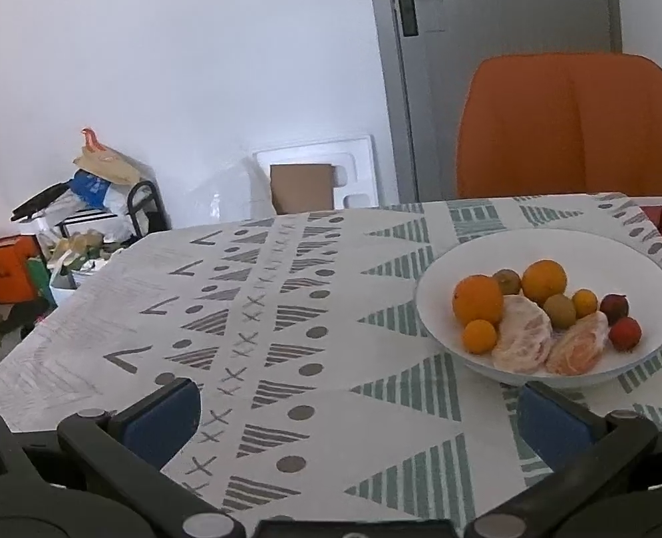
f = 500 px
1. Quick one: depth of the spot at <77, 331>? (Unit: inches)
19.1 in
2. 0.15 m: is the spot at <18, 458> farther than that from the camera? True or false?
False
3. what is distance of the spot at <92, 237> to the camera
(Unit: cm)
198.3 cm
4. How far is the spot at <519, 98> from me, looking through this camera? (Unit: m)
0.767 m
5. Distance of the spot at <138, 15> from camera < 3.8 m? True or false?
True
